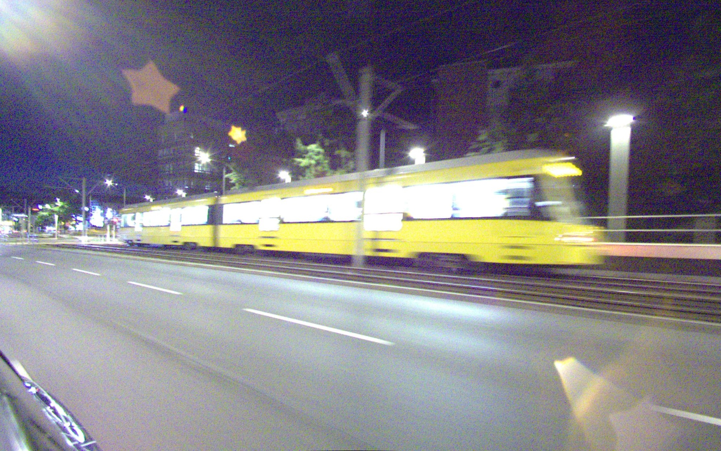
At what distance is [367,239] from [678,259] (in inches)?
381

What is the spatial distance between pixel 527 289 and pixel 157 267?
45.3 ft

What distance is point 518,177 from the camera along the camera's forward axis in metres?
10.8

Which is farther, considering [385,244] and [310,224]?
[310,224]

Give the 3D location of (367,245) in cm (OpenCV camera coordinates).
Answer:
(47, 81, 1448)

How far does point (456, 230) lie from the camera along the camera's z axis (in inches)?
472

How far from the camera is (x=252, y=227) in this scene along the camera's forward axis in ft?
64.8

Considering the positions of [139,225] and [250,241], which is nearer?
[250,241]

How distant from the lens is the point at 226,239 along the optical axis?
21.5m

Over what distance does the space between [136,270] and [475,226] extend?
1248 cm

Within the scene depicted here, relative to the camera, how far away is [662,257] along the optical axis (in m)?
11.2

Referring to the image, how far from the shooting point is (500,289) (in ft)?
30.7

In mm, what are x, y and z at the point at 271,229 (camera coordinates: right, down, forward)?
(-4407, 278, 19705)

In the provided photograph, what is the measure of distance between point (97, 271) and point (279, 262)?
23.7ft

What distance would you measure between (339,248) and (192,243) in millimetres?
13453

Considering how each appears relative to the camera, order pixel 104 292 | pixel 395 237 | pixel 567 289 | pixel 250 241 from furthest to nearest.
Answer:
pixel 250 241 → pixel 395 237 → pixel 104 292 → pixel 567 289

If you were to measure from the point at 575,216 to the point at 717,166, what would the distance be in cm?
2121

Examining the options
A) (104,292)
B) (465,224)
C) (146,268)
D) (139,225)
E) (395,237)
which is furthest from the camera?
(139,225)

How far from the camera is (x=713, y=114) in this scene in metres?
19.0

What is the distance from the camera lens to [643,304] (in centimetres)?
640

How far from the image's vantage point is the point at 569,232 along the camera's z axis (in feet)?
32.7

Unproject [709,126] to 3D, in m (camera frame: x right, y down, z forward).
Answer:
(17.73, -4.74, 18.75)

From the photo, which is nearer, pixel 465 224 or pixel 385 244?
pixel 465 224
